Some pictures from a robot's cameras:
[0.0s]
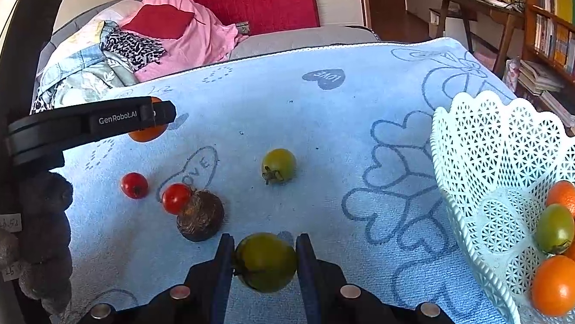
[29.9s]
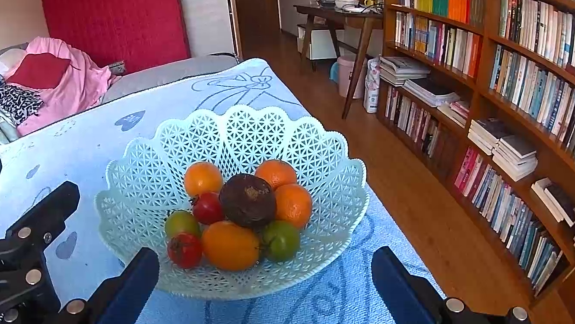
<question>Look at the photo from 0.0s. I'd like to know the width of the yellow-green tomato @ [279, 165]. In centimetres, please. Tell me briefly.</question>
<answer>The estimated width of the yellow-green tomato @ [279, 165] is 2.9 centimeters.</answer>
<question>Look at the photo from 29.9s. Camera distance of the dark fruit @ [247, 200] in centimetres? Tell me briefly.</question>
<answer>The dark fruit @ [247, 200] is at a depth of 18.2 centimeters.</answer>
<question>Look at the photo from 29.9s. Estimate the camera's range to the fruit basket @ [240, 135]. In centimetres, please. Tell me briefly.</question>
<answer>Along the camera's viewing axis, the fruit basket @ [240, 135] is 29.0 centimeters out.</answer>
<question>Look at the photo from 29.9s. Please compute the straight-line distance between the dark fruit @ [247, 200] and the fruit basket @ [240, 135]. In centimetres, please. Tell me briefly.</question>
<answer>The distance of the dark fruit @ [247, 200] from the fruit basket @ [240, 135] is about 12.6 centimeters.</answer>
